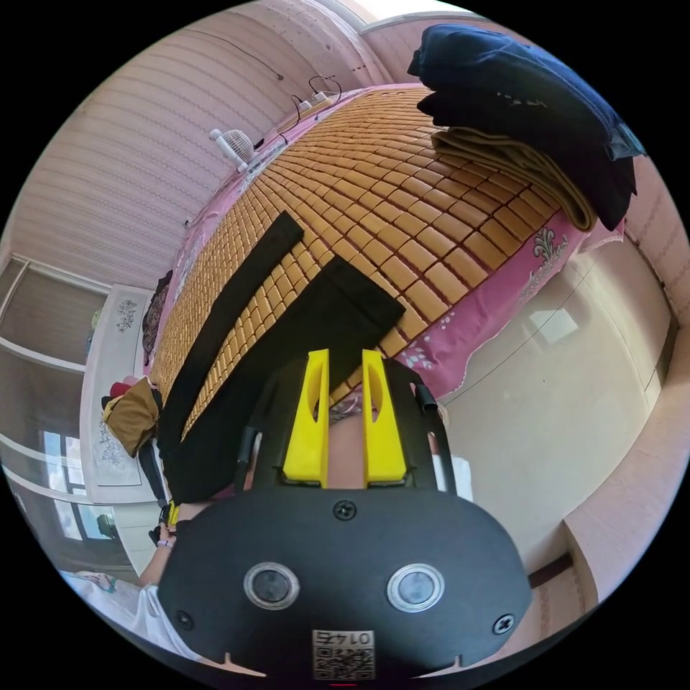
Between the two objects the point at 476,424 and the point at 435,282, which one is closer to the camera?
the point at 435,282

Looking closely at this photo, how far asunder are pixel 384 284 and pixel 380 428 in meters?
0.166

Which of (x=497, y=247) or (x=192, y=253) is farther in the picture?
(x=192, y=253)

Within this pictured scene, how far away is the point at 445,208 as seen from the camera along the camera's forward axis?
176mm

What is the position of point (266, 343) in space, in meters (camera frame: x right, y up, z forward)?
(-0.118, 0.012, 0.281)

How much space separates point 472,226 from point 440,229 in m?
0.034

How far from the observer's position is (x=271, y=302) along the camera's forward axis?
30.1 centimetres

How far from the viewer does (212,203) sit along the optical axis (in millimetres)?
970

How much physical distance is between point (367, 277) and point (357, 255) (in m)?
0.040

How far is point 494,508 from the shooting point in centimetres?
45.7

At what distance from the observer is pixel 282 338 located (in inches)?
10.47

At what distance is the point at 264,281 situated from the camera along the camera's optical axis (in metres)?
0.328

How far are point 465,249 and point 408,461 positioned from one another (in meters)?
0.193

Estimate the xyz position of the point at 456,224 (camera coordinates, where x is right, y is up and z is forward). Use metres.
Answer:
(0.113, 0.132, 0.168)

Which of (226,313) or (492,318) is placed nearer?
(492,318)

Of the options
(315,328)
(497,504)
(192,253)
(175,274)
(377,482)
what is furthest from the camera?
(175,274)

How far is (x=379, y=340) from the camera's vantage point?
0.645 ft

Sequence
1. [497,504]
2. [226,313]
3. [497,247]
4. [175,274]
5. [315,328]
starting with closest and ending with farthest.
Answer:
[497,247] → [315,328] → [226,313] → [497,504] → [175,274]

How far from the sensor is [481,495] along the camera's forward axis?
502mm

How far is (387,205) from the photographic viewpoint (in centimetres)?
21.8

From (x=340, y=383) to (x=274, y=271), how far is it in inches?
9.03

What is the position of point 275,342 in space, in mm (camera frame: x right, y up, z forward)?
(-100, 13, 271)

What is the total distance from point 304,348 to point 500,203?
28.2 cm
